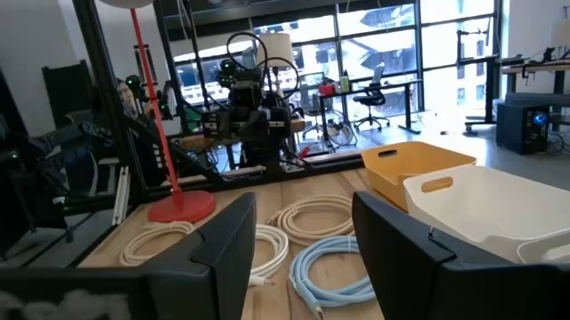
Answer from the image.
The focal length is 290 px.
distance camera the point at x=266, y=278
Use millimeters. 400 mm
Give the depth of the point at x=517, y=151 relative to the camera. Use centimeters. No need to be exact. 291 cm
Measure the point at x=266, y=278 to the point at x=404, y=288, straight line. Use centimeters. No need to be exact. 35 cm
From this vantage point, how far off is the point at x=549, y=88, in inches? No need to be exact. 127 in
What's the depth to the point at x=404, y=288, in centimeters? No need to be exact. 8 cm
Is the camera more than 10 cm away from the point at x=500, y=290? nope
